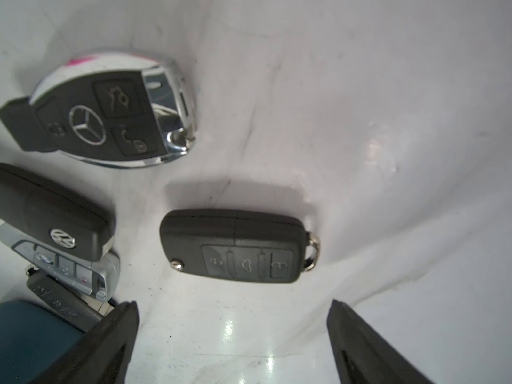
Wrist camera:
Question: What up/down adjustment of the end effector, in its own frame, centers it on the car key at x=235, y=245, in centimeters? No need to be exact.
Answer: 3 centimeters up

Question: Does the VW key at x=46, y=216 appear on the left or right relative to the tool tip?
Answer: left

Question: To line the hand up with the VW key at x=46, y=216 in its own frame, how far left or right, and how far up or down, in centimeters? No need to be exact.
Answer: 9 centimeters to the left / 3 centimeters up

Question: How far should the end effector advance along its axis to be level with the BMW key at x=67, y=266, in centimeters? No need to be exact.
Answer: 3 centimeters

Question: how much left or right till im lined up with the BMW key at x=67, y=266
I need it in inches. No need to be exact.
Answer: 4 inches to the left

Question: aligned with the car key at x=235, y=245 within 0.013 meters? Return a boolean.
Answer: false

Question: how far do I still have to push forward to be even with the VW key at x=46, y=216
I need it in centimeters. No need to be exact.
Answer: 2 centimeters

